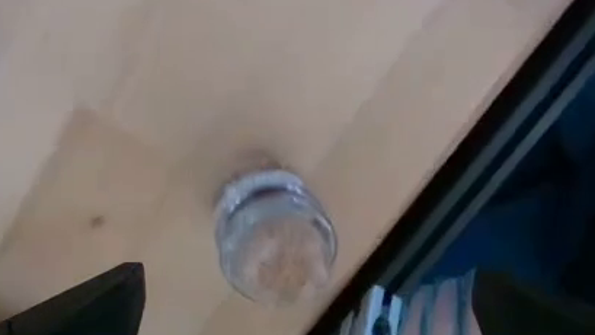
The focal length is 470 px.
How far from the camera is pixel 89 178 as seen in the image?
18.2cm

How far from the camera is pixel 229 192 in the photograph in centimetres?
16.8

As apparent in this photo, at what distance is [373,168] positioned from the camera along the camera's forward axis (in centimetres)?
20.9

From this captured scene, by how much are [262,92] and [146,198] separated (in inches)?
2.53

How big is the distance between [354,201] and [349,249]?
0.02 meters

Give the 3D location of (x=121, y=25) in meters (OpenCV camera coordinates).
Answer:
(-0.064, -0.051, 0.169)

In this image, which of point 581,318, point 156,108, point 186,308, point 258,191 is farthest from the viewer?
point 186,308

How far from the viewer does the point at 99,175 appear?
18.3cm

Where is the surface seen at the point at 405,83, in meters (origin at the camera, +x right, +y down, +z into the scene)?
(0.044, -0.034, 0.200)

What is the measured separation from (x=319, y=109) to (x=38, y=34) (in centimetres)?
10.8

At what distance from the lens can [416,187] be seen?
0.22m

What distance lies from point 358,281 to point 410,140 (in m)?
0.07

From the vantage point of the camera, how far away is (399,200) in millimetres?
217

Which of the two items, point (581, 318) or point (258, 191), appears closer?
point (581, 318)

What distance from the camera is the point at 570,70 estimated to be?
212 millimetres

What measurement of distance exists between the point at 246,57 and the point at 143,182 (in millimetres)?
65

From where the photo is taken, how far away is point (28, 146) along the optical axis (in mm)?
174

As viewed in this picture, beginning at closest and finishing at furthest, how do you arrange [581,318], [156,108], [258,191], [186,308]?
[581,318], [258,191], [156,108], [186,308]

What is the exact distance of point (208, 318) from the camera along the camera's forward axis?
0.21 m

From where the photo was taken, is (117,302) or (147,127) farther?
(147,127)

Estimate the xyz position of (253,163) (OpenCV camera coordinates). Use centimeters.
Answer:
(-1.8, -0.1, 19.6)

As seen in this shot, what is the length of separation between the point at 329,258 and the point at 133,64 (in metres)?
0.10
